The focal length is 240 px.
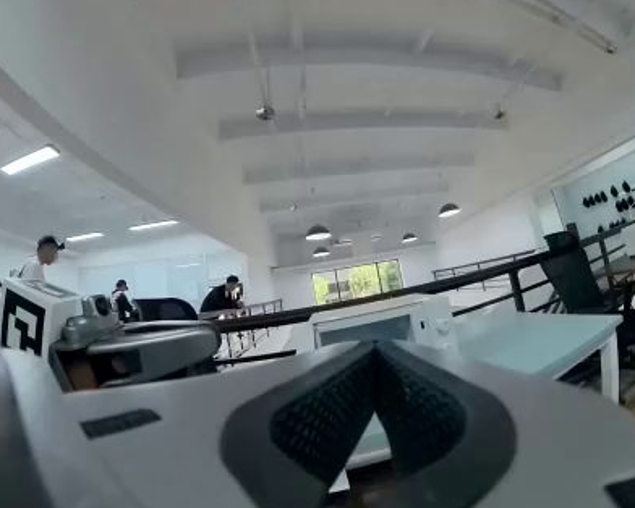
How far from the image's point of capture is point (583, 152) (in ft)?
7.698

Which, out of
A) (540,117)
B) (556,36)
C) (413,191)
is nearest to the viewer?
(556,36)

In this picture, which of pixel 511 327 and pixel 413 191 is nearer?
pixel 511 327

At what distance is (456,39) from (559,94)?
2588 mm

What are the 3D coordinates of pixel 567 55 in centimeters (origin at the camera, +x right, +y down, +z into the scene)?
(346.7, -280.7, 162.1)

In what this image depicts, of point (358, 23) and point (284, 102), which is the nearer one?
point (358, 23)

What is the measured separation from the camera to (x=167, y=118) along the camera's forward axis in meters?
2.410

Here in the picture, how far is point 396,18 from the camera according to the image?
1763 millimetres

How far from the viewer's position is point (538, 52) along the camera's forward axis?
1.761 m

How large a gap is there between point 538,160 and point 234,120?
5.524 m

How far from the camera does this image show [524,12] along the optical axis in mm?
1254

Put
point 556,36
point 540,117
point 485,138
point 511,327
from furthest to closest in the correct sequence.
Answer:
point 485,138 → point 540,117 → point 556,36 → point 511,327

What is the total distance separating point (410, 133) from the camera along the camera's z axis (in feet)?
12.356

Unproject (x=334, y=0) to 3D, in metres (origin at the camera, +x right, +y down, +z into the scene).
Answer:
(0.021, -2.367, 1.610)

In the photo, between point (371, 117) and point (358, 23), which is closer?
point (358, 23)

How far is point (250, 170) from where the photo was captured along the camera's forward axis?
4475 mm

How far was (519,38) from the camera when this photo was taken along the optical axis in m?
1.645

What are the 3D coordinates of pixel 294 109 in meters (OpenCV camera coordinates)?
(-0.415, -2.068, 3.215)

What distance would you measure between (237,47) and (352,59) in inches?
51.25

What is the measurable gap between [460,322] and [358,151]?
147.51 inches

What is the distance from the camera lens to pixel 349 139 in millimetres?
3882

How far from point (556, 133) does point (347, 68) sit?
3.926m

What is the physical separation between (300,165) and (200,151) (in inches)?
72.90
